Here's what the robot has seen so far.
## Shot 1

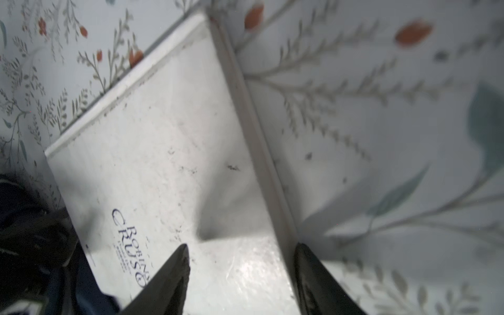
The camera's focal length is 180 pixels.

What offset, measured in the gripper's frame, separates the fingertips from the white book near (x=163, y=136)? To land the fingertips on the white book near (x=163, y=136), translate the gripper 0.045 m to the left, 0.048 m up and 0.037 m forward.
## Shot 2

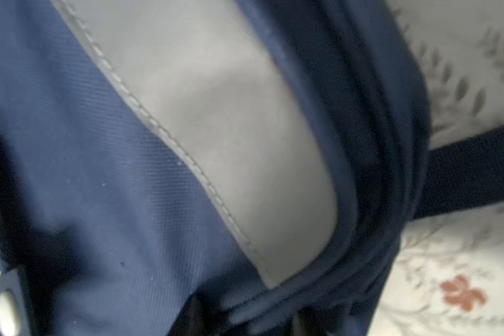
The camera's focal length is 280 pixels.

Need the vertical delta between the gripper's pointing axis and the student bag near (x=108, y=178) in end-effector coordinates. Looking through the wrist camera, the vertical separation between the gripper's forward line and the student bag near (x=108, y=178) is 0.039 m up.
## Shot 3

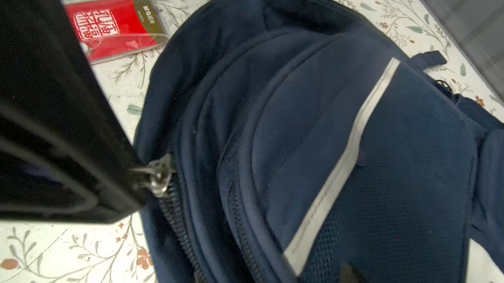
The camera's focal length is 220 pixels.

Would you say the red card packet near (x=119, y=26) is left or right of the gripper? Horizontally, the red card packet near (x=119, y=26) is offset from the gripper to the left.
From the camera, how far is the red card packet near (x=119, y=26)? The depth of the red card packet near (x=119, y=26) is 0.247 m.
